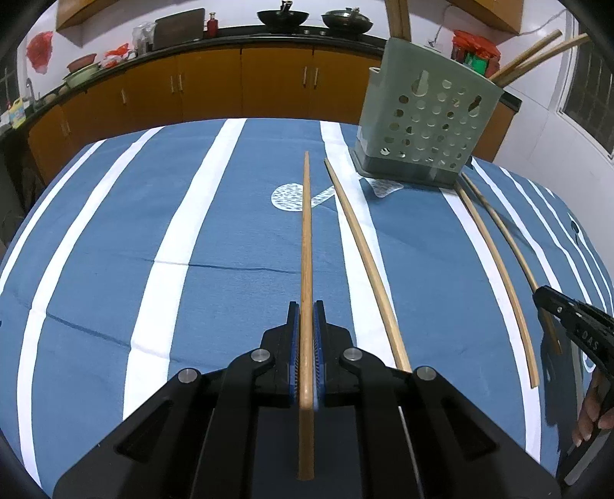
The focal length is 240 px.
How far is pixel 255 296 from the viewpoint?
5.38 inches

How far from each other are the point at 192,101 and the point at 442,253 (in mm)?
1469

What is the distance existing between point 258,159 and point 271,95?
1183 mm

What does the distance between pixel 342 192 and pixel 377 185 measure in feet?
0.15

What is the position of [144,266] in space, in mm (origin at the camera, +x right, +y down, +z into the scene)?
(-114, 12, 138)

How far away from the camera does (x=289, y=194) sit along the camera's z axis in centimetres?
19.8

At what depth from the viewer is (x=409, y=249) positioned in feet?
0.57

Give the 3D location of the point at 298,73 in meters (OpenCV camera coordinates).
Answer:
(-0.041, -0.948, 1.019)

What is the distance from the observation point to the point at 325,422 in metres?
0.10

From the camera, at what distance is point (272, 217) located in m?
0.18

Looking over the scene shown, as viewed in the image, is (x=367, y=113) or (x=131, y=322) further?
(x=367, y=113)

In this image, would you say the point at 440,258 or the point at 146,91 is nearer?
the point at 440,258

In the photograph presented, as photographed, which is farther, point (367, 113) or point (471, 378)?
point (367, 113)

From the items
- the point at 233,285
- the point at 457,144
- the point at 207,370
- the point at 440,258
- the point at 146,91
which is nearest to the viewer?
the point at 207,370

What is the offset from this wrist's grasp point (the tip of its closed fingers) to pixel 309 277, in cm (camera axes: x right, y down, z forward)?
(0.2, -1.7, 1.3)

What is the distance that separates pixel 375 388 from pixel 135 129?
1.78 metres

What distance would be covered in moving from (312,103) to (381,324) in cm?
136.0

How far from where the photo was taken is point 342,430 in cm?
9.2

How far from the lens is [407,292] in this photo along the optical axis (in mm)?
148

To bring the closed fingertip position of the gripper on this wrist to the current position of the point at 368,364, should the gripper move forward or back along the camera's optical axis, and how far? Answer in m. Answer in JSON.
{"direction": "back", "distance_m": 0.059}

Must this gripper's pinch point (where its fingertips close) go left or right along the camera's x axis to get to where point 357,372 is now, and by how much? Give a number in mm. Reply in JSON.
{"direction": "right", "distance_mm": 17}

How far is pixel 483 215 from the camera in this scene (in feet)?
0.73

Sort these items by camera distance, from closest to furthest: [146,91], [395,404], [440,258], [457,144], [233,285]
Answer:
[395,404]
[233,285]
[440,258]
[457,144]
[146,91]

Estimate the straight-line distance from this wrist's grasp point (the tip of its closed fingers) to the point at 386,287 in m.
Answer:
0.06

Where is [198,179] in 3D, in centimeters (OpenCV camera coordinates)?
(-10.2, -6.6, 20.1)

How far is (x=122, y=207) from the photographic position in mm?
171

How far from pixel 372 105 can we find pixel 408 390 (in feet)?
0.73
